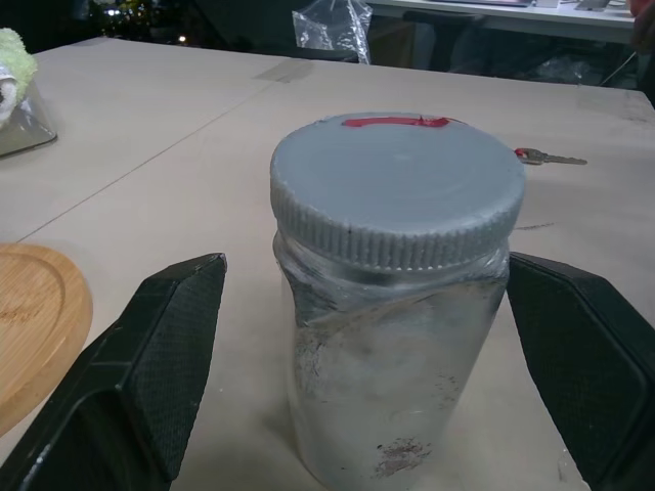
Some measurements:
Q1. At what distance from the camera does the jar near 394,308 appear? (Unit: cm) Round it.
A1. Close to 7 centimetres.

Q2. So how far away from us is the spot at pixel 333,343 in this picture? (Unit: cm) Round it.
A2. Close to 8 centimetres.

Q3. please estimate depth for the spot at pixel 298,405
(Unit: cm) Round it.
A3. It's roughly 11 centimetres from the lens.

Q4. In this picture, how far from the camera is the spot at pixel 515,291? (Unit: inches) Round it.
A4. Around 4 inches.

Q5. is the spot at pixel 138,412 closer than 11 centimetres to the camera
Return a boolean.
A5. true

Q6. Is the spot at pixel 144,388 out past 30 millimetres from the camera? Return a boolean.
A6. true

